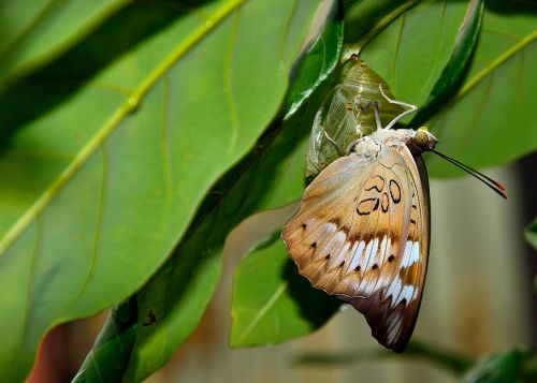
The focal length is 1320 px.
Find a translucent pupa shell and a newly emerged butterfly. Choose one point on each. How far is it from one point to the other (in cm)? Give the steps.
Translucent pupa shell: pixel (348, 115), depth ≈ 23.1 cm
Newly emerged butterfly: pixel (372, 227), depth ≈ 22.6 cm
Gap across the image ≈ 2.0 cm
Depth gap = 23.1 − 22.6 = 0.5 cm
Distance = √(gap across the image² + depth gap²) = √(2.0² + 0.5²) = 2.1 cm
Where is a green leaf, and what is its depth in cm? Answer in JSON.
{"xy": [209, 235], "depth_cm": 20.6}
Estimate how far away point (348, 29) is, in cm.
20.4
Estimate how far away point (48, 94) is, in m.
0.17
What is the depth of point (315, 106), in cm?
21.3
